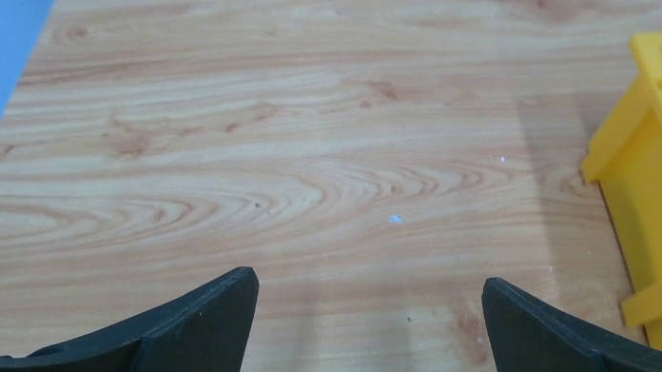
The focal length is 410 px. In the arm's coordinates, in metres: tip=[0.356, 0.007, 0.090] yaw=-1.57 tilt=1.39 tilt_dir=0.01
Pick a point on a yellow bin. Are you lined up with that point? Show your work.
Yellow bin: at (653, 170)
Where the gripper would land if it went straight down: (374, 340)
Gap right in the image: about 0.137 m
Gap up in the image: about 0.067 m
Image right, in the arm's axes = (cos(yaw), sin(yaw)) = (cos(-1.57), sin(-1.57)) = (0.001, -1.000)
Image up, in the arm's axes = (-sin(yaw), cos(yaw)) = (1.000, 0.001)
Move = gap right * image right + gap up * image up = 0.137 * (0.001, -1.000) + 0.067 * (1.000, 0.001) = (0.067, -0.137) m
Target = tip + move = (0.356, 0.007) + (0.067, -0.137) = (0.423, -0.130) m
Length of the move = sqrt(0.067^2 + (-0.137)^2) = 0.153 m
Lined up (within 0.02 m)? 0.153 >= 0.02, so no
